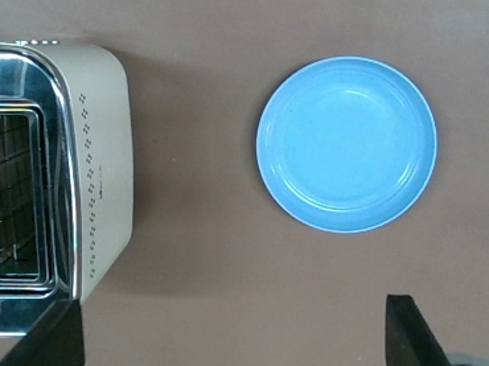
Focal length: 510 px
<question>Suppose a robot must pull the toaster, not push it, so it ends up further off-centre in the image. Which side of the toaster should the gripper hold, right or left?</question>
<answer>left</answer>
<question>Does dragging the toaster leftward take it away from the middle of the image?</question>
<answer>yes</answer>
